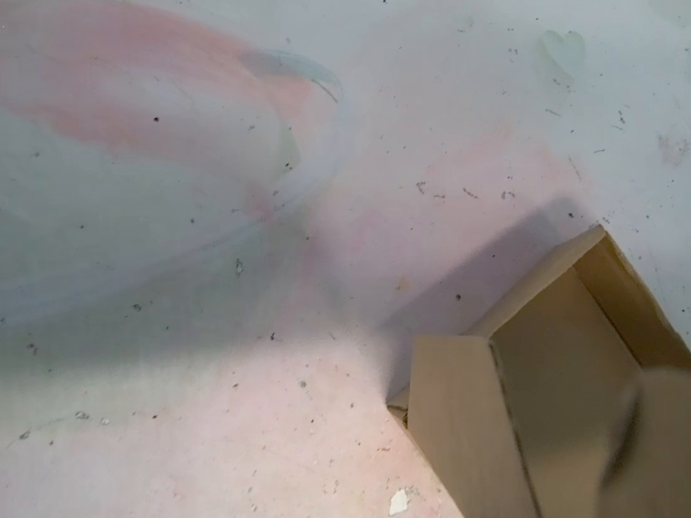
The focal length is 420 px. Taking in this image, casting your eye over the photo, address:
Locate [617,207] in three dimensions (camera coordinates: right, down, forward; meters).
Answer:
(0.184, -0.032, 0.267)

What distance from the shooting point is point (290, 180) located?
0.240 m

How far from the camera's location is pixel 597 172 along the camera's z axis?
0.271m

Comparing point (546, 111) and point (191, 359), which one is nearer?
point (191, 359)

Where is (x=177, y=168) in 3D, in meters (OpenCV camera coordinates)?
(-0.082, -0.041, 0.234)

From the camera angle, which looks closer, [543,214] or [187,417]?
[187,417]

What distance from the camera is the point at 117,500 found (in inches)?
7.59

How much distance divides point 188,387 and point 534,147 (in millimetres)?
239

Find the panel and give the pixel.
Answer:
(472, 435)

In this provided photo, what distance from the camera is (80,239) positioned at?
0.220 m

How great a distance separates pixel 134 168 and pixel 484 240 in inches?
7.40

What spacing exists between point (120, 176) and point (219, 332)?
8.6 cm

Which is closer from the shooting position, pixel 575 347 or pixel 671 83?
pixel 575 347

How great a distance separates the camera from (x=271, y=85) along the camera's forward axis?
253mm

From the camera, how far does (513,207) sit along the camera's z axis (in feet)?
0.837

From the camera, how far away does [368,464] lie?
0.207 m

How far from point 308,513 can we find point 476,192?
0.618 ft

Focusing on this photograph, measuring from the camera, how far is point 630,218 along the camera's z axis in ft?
0.872
